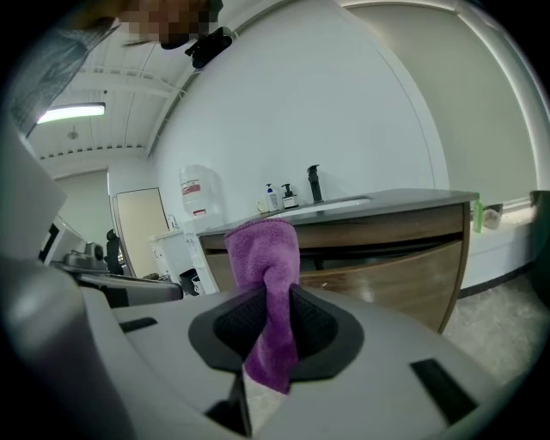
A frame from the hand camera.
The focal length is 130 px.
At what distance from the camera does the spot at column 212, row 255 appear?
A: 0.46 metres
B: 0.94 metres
A
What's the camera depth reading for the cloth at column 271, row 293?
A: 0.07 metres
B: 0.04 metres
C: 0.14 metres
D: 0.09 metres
D
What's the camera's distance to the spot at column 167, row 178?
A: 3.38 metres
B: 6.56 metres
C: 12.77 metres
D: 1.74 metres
D
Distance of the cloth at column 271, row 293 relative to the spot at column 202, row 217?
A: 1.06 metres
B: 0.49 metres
A
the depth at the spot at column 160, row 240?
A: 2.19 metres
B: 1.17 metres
B
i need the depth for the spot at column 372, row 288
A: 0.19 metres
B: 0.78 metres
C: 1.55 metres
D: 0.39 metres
A
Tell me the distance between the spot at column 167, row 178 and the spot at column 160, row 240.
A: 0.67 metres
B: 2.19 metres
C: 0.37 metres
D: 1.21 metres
D
